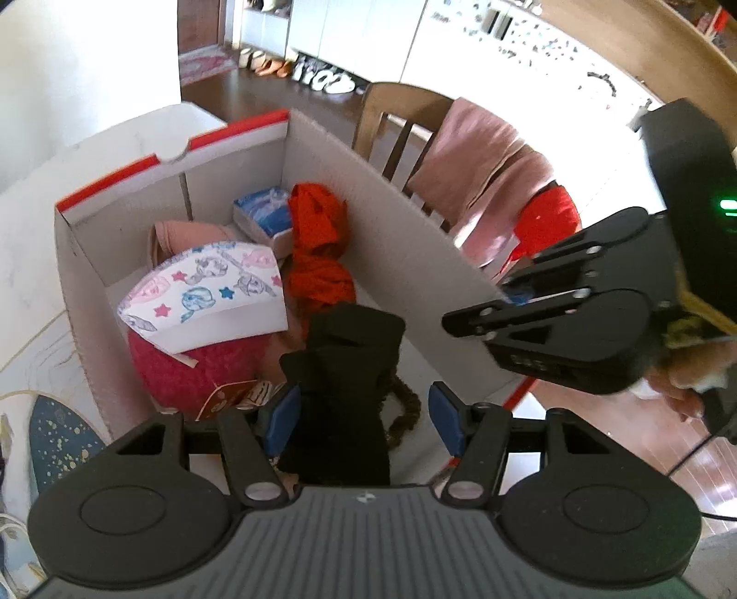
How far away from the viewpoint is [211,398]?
0.16m

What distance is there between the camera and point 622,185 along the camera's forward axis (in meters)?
1.21

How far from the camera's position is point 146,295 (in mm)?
151

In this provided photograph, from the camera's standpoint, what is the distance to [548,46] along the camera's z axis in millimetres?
1030

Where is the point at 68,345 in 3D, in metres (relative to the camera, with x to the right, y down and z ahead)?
(-0.257, 0.034, 0.215)

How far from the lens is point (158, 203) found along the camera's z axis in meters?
0.23

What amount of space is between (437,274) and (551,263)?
0.08m

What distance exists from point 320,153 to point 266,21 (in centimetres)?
263.5

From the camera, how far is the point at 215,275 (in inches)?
7.12

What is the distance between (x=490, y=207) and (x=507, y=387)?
405 millimetres

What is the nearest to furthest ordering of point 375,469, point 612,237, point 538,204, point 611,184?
point 612,237, point 375,469, point 538,204, point 611,184

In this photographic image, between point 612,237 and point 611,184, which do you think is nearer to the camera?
point 612,237

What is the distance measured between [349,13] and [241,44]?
3.919ft

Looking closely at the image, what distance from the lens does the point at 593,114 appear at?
110.8 centimetres

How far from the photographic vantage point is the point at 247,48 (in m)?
2.07

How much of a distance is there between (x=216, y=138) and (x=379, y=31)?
6.233ft

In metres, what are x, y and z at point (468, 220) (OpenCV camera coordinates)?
(0.176, -0.146, 0.552)

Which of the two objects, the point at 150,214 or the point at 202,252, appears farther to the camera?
the point at 150,214

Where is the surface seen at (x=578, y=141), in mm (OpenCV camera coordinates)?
(995, -770, 1244)

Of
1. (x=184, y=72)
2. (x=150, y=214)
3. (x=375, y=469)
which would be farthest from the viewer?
(x=184, y=72)

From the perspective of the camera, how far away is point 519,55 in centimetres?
114.9

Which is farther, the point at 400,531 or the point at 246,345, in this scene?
the point at 246,345

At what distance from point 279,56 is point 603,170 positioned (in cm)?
225.9
